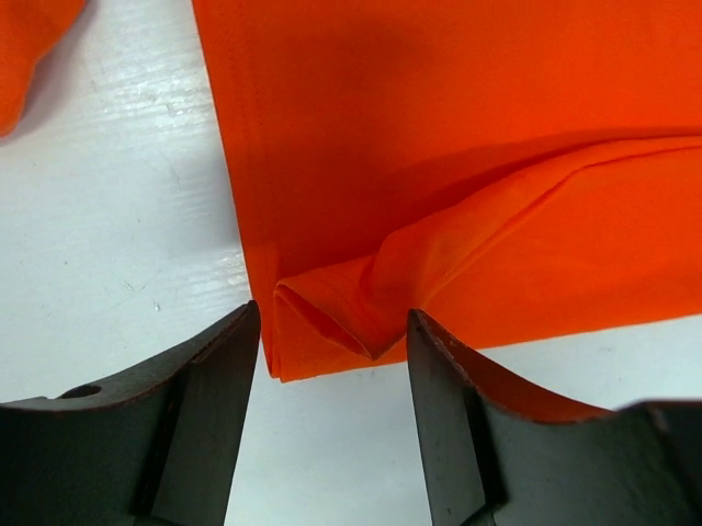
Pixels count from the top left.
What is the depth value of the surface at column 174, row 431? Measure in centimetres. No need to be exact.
The surface at column 174, row 431 has a depth from the camera of 8 centimetres.

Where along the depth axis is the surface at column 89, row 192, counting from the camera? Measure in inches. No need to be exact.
Measured from the camera, the surface at column 89, row 192 is 7 inches away.

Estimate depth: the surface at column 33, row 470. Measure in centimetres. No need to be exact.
The z-distance from the camera to the surface at column 33, row 470 is 5 centimetres.

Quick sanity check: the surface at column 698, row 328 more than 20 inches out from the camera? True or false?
False

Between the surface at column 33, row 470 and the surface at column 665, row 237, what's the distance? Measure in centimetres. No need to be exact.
The surface at column 33, row 470 and the surface at column 665, row 237 are 28 centimetres apart.

